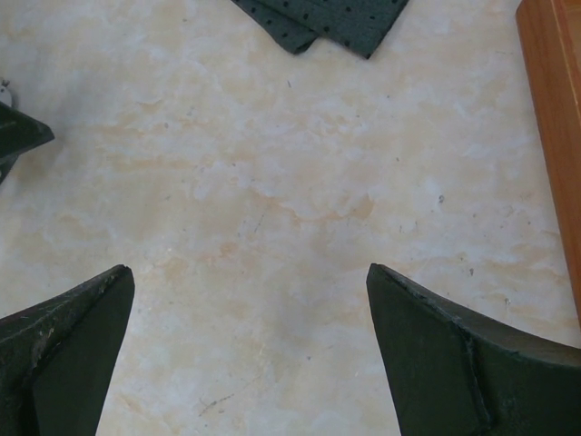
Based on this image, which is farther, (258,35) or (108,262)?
(258,35)

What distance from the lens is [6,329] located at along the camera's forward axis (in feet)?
0.26

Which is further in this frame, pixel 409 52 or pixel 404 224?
pixel 409 52

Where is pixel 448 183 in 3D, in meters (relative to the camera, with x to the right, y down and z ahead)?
(0.118, -0.026, 0.304)

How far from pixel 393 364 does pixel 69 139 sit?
0.36 metres

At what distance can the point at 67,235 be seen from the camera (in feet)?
1.12

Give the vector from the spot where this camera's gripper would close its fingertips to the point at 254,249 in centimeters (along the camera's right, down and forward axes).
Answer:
(-1.4, 0.4, 16.6)

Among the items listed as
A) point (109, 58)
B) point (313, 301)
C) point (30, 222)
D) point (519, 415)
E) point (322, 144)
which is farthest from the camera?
point (109, 58)

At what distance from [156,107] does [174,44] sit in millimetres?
67

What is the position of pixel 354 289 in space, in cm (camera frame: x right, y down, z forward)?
(4.7, 5.3, 29.7)

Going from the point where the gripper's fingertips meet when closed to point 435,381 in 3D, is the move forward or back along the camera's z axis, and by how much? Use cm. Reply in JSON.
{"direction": "back", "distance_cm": 5.1}

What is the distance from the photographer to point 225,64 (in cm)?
35.5

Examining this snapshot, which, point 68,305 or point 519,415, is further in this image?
point 68,305

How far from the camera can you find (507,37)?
0.32 m

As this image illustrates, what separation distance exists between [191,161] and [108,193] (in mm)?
83

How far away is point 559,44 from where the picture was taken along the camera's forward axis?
0.27m

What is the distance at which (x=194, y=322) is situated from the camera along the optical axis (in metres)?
0.31

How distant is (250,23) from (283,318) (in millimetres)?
265

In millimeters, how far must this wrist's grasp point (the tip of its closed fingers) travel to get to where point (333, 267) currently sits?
163

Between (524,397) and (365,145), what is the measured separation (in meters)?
0.27

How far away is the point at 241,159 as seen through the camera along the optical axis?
33.2 cm

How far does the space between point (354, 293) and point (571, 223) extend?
15.0 cm

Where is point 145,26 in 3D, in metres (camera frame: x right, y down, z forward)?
(-0.144, -0.189, 0.377)

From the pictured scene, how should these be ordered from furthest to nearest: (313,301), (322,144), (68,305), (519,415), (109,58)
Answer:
(109,58), (322,144), (313,301), (68,305), (519,415)

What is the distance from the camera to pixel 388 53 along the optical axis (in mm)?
334

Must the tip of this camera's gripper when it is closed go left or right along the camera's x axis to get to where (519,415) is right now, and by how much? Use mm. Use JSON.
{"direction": "right", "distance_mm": 54}

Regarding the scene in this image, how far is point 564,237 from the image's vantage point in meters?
0.28
